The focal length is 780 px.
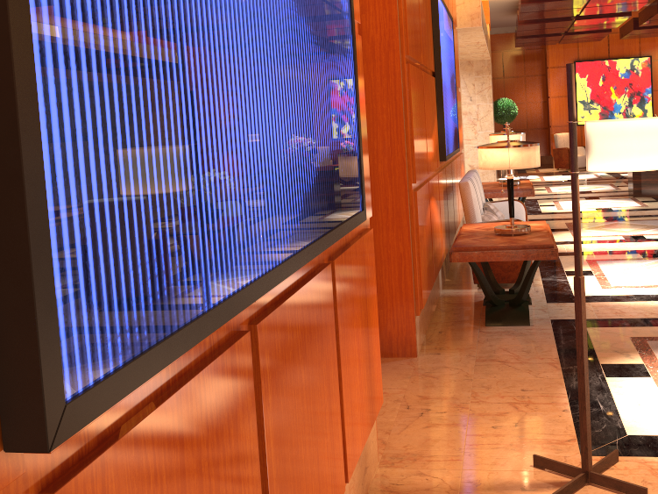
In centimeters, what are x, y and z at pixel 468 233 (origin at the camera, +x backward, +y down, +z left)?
(-588, -10, -106)

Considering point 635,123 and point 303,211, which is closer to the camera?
point 303,211

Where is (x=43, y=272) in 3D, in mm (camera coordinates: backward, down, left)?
(-883, 27, 316)

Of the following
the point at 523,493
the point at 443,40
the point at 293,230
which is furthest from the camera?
the point at 443,40

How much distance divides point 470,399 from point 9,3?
3.65 m

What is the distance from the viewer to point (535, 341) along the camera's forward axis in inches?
200

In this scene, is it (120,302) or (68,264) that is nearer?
(68,264)

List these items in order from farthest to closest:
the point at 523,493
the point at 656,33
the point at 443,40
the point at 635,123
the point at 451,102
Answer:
the point at 656,33 → the point at 451,102 → the point at 443,40 → the point at 523,493 → the point at 635,123

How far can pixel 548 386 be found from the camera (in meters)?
4.24

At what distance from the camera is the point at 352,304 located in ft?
9.22

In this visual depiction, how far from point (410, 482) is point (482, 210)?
14.2ft

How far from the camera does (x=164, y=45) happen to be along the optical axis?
1204mm

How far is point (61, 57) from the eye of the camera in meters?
0.93

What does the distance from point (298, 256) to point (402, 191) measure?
2.96m

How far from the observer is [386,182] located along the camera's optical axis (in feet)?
15.8

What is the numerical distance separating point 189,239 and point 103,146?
30cm

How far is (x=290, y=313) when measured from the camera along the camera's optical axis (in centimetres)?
204

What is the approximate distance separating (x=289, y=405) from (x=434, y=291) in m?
4.23

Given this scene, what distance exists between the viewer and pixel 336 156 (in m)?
2.39

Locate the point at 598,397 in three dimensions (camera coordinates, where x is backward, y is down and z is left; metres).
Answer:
(-4.02, 0.78, -1.39)

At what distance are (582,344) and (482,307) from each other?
3.06 m

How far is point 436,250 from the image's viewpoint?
5.98m

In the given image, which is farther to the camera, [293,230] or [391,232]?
[391,232]
